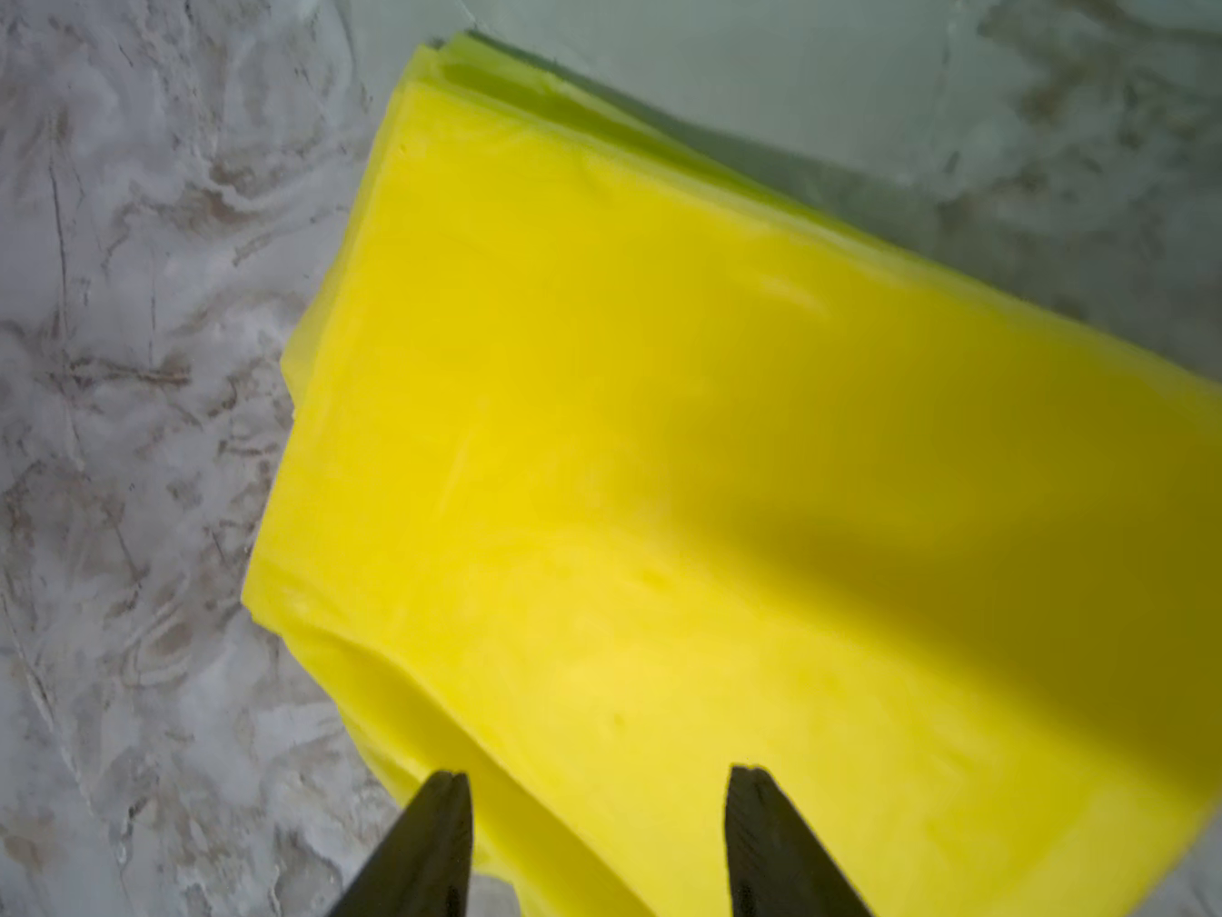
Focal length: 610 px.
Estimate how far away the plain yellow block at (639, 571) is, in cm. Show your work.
Physical size ~ 23.5 cm
Edge pixels: (296, 418), (1203, 822)
Size in the image = sqrt((1203 - 296)**2 + (822 - 418)**2) = 993 px
Depth = focal length * physical size / size in the image = 610 * 23.5 / 993 = 14.4 cm
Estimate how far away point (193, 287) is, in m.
0.23
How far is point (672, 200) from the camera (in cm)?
14.2
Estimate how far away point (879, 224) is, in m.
0.14
